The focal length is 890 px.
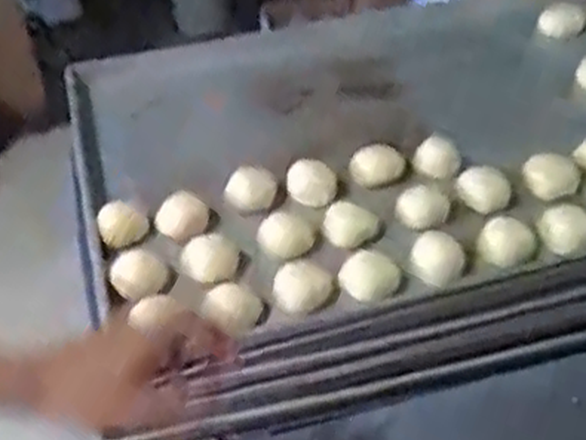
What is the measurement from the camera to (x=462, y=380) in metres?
0.75

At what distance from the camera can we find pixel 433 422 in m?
0.73

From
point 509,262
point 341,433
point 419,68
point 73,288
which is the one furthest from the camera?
point 73,288

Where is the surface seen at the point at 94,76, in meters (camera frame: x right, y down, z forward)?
(-0.228, -0.165, 1.029)

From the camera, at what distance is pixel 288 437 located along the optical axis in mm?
724

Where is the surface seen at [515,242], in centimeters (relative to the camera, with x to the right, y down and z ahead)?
(19.8, 2.0, 79.6)

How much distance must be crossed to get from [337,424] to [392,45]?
0.56 m

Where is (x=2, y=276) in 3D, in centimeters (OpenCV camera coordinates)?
(-66.6, 12.9, 204.1)

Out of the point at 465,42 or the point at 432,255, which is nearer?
the point at 432,255

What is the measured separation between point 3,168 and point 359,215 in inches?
57.49

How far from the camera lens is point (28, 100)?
7.024ft

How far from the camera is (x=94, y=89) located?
1.02 meters

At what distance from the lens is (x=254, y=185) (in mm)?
823

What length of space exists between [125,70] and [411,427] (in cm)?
55.2

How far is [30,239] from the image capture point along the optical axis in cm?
205.8

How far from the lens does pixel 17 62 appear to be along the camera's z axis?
2.10m

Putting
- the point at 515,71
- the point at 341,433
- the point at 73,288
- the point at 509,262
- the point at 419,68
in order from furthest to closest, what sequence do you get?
1. the point at 73,288
2. the point at 419,68
3. the point at 515,71
4. the point at 509,262
5. the point at 341,433

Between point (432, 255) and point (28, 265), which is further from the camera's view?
point (28, 265)

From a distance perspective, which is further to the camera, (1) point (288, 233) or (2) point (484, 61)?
(2) point (484, 61)

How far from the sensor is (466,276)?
0.77m

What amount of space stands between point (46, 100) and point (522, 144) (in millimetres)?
1466

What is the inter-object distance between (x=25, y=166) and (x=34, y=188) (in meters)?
0.06

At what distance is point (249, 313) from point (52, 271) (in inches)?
54.49
